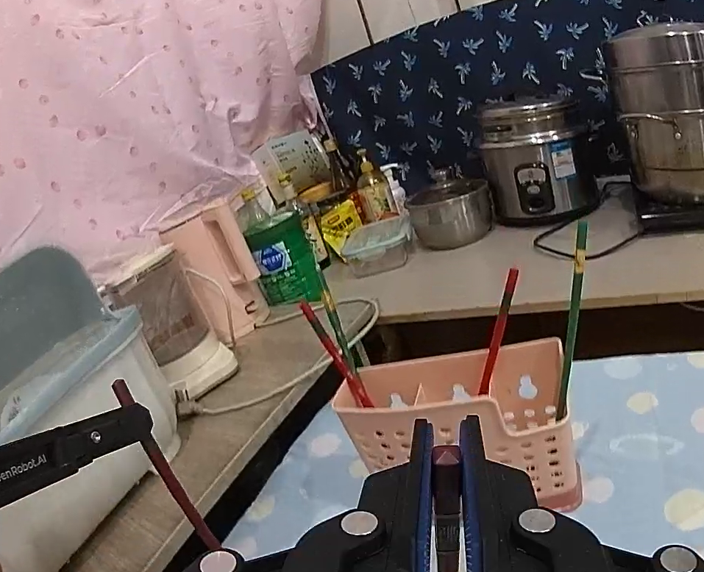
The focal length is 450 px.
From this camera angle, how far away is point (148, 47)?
83.4 centimetres

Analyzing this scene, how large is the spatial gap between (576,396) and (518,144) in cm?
55.4

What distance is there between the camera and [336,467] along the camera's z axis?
509mm

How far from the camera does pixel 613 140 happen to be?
3.143 ft

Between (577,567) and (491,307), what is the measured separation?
626 millimetres

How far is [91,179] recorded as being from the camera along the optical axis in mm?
737

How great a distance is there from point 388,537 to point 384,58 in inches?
50.05

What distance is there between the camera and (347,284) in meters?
0.967

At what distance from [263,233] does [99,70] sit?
0.491 metres

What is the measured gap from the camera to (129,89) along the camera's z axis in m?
0.794

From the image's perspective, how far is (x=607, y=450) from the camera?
367 millimetres

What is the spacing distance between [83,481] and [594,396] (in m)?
0.584

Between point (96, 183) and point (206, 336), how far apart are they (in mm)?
366

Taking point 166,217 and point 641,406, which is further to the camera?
point 166,217

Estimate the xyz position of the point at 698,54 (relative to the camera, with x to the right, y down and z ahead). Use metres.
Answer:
(0.516, -0.389, 0.496)

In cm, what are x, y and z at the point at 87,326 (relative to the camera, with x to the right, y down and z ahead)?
(-40.8, 5.2, 60.9)

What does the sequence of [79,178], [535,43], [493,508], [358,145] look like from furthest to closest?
[358,145]
[535,43]
[79,178]
[493,508]

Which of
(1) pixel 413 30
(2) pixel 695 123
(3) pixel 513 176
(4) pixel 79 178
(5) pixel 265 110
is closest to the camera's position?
(2) pixel 695 123

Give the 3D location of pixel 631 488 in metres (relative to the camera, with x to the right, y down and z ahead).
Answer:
(0.238, 0.177, 0.314)

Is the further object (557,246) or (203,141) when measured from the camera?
(203,141)

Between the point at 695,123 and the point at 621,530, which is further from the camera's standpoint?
the point at 695,123

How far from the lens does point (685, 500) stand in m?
0.271

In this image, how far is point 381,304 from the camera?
80.6 centimetres
